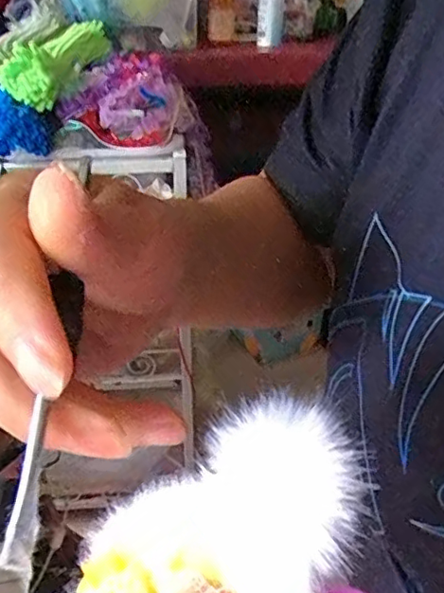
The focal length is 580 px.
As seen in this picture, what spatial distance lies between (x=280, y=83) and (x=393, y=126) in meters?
0.92

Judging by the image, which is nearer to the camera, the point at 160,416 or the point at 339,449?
the point at 339,449

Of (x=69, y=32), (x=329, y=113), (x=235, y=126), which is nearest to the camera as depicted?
(x=329, y=113)

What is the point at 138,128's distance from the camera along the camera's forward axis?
0.71 meters

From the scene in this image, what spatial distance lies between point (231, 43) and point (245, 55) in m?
0.03

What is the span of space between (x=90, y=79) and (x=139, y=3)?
1.024ft

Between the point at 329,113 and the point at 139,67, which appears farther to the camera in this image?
the point at 139,67

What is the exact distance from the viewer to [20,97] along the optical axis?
69.3 cm

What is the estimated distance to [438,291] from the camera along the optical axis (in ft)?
0.74

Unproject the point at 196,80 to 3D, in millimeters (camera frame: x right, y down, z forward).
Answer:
(-46, -378, 1038)

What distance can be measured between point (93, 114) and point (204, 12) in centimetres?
43.4

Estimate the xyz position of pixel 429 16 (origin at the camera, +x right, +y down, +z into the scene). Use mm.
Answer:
(83, -111, 243)

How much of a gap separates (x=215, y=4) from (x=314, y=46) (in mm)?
205

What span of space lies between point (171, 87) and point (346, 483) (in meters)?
0.70

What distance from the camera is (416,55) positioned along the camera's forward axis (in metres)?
0.25

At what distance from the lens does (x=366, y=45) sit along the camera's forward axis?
10.74 inches

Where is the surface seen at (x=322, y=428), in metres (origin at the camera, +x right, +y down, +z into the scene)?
(0.023, 0.031, 0.135)

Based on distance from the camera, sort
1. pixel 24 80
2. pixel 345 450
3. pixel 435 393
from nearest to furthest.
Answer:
pixel 345 450
pixel 435 393
pixel 24 80

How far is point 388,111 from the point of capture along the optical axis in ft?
0.85

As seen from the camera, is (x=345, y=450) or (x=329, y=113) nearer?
(x=345, y=450)

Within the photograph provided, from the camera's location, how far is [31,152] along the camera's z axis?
2.283ft

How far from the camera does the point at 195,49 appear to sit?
1.03 m

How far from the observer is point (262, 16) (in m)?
1.02
